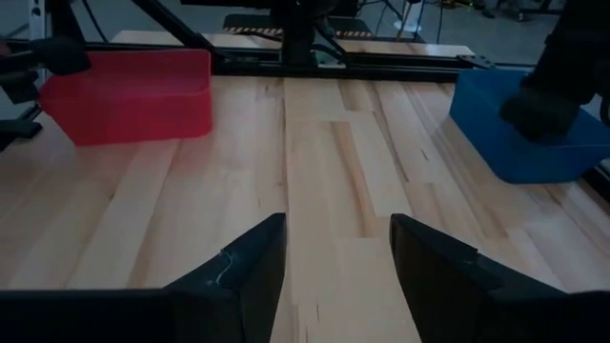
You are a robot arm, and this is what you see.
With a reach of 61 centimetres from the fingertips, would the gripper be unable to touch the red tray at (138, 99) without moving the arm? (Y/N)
N.

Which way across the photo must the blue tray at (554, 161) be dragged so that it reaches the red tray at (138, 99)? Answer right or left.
Left.

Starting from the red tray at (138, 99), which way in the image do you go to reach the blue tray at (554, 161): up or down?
Down.

